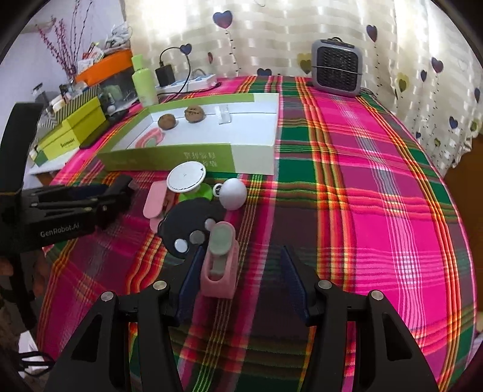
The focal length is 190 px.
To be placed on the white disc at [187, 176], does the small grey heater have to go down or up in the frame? Down.
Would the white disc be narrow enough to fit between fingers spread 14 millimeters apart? No.
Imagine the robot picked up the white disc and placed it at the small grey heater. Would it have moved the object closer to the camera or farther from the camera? Farther.
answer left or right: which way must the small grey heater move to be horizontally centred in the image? Left.
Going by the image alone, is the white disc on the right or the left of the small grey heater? Left.
